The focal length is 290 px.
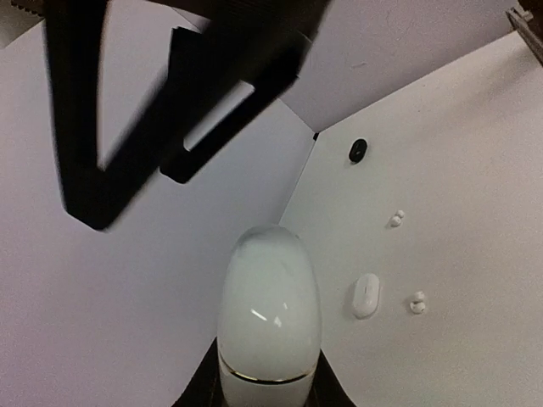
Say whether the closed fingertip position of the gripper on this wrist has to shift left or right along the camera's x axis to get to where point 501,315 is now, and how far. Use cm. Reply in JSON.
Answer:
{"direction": "right", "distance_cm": 25.0}

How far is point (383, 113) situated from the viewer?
2.275 ft

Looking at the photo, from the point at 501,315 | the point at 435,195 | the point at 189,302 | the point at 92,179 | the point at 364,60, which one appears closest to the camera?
the point at 92,179

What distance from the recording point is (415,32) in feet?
1.91

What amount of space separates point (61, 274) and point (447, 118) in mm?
836

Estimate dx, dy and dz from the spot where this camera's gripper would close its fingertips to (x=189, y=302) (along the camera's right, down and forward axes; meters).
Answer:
(-0.171, 0.187, 0.531)

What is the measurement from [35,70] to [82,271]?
0.51 meters

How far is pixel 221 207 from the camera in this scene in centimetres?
73.4

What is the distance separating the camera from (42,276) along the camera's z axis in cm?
45.5

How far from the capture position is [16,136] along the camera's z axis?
0.47m

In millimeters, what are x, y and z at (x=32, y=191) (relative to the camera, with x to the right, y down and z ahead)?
(-490, -16, 478)

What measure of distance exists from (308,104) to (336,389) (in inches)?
37.39

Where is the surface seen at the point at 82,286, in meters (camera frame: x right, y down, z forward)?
(-0.375, 0.182, 0.500)

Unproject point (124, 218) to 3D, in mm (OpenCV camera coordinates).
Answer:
(-308, 44, 588)

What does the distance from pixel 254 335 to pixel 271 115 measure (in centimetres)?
90.3

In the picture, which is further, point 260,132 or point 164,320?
point 260,132

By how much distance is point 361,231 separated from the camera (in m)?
0.50

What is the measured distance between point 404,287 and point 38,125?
776mm

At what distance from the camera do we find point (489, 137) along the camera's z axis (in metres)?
0.36

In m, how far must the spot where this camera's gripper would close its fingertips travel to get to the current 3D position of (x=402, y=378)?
0.28

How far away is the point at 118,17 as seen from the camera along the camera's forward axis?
67.2cm

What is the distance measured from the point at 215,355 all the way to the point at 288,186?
0.81 meters

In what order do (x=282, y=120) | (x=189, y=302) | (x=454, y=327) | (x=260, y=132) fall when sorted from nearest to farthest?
1. (x=454, y=327)
2. (x=189, y=302)
3. (x=260, y=132)
4. (x=282, y=120)

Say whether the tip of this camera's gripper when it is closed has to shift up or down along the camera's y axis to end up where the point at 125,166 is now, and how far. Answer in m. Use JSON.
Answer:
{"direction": "up", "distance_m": 0.060}

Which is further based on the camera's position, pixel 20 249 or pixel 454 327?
pixel 20 249

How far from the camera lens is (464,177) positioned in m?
0.37

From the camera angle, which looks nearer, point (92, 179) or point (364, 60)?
point (92, 179)
